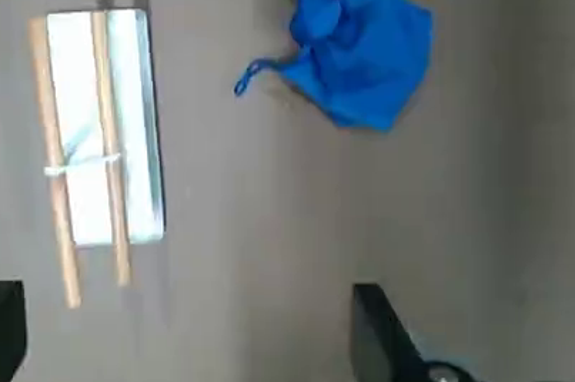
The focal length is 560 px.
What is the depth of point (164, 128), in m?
0.562
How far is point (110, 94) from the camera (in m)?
0.544
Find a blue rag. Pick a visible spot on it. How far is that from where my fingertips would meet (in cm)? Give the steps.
Where the fingertips would meet: pixel (191, 291), depth ~ 15.6 cm
Blue rag: pixel (363, 39), depth ~ 52.2 cm
Forward = object depth - fingertip depth = 52.2 - 15.6 = 36.6 cm
Right of the fingertips ~ 14.2 cm
Down from the fingertips ~ -11.9 cm
Straight-line distance = sqrt(forward**2 + right**2 + down**2) = sqrt(36.6**2 + 14.2**2 + (-11.9)**2) = 41.0 cm
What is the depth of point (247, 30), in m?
0.545
